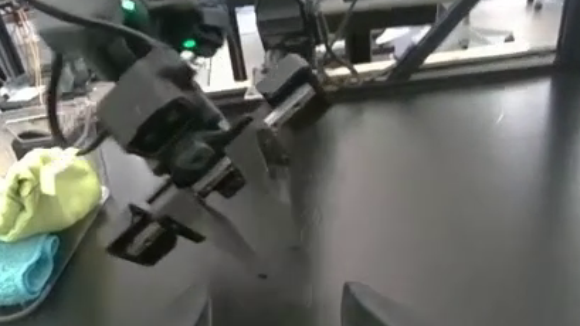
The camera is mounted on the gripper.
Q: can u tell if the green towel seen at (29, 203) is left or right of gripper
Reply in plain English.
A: Horizontally, the green towel seen at (29, 203) is offset from the gripper to the left.
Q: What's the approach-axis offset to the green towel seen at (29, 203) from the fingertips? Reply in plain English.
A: Along the gripper's pointing direction, the green towel seen at (29, 203) lies ahead of the fingertips by 28.7 centimeters.
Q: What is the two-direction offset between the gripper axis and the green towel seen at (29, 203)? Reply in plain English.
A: To line the gripper up with the green towel seen at (29, 203) in its own frame, it should move 19.3 centimeters left and 6.2 centimeters down.
